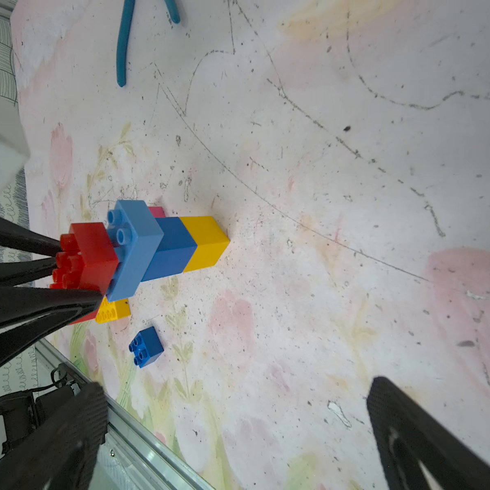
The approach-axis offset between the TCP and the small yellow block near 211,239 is 0.14 meters.
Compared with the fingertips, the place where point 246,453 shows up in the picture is lower.
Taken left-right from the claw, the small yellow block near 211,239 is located 0.02 meters left.
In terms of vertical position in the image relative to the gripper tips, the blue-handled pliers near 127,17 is further up.
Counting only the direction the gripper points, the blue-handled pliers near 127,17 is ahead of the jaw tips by 0.32 meters.
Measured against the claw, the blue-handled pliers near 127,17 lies left.
